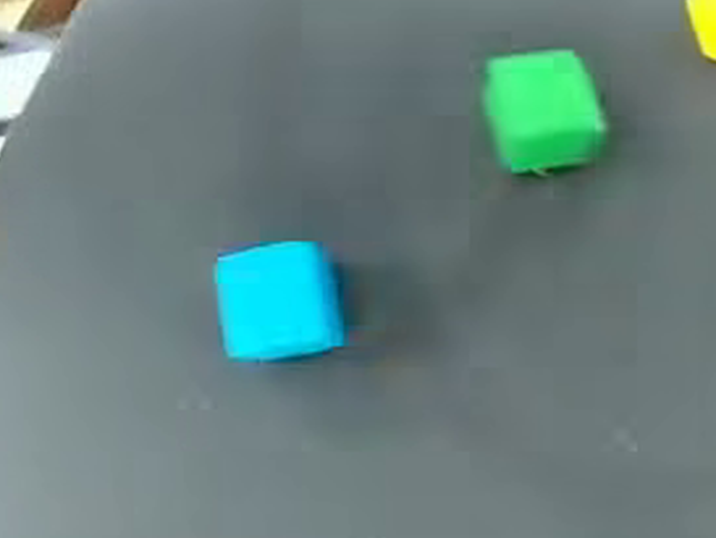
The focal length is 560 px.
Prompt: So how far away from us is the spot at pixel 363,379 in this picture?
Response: 17.9 cm.

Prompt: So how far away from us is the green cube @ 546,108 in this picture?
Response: 16.1 cm.

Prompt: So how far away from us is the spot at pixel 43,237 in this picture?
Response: 21.3 cm.

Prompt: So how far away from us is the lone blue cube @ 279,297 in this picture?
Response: 15.8 cm.

